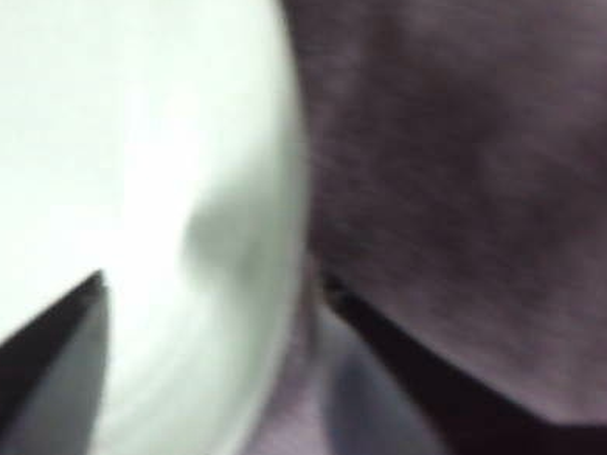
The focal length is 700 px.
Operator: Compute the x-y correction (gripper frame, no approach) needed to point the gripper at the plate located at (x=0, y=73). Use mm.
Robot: left by 48, up by 32
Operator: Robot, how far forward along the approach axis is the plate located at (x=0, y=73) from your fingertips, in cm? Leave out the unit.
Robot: 4.1
